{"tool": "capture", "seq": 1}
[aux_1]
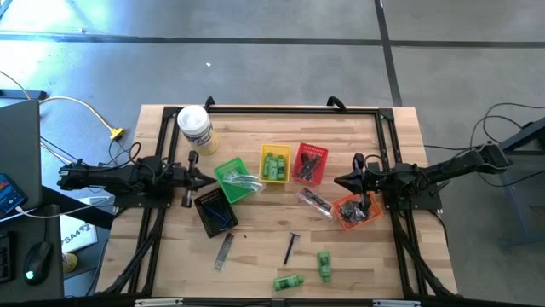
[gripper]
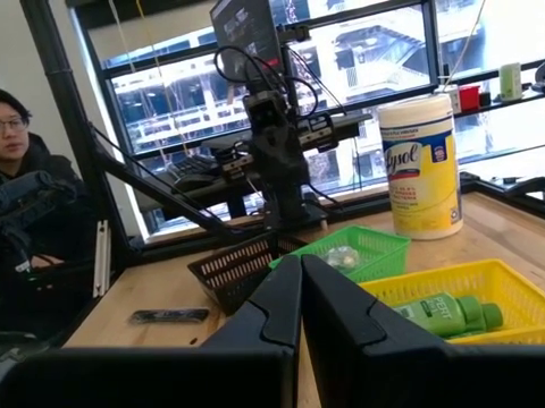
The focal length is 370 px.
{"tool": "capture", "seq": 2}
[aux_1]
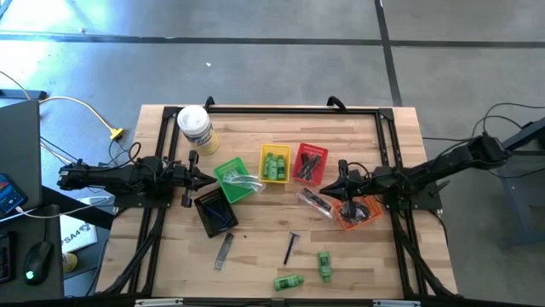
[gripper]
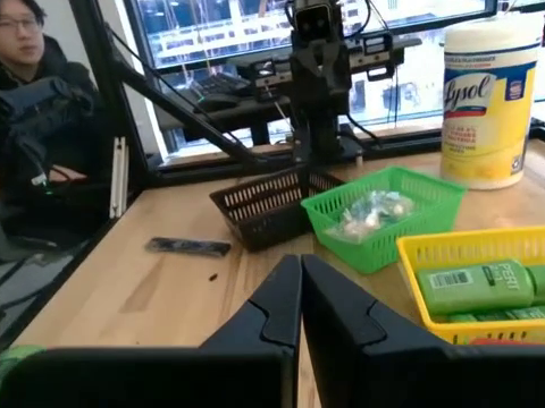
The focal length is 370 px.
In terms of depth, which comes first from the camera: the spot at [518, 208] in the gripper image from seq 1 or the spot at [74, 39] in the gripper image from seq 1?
The spot at [518, 208] in the gripper image from seq 1.
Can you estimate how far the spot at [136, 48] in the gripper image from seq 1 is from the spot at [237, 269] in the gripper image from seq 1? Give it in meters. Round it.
3.3 meters.
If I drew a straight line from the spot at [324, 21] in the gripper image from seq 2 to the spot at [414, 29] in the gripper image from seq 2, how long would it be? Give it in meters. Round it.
3.2 meters.
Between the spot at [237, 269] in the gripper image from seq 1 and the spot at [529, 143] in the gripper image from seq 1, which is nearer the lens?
The spot at [237, 269] in the gripper image from seq 1.
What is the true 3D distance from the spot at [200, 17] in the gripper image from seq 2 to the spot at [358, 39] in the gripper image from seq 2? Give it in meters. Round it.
3.1 meters.
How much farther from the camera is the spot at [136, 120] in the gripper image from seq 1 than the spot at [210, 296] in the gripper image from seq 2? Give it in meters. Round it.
3.0 meters.
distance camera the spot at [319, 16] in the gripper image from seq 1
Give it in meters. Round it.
3.4 meters.
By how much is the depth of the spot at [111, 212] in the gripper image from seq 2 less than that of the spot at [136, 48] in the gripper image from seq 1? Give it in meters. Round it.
2.6 meters.
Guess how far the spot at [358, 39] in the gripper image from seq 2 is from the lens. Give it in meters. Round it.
0.5 meters.
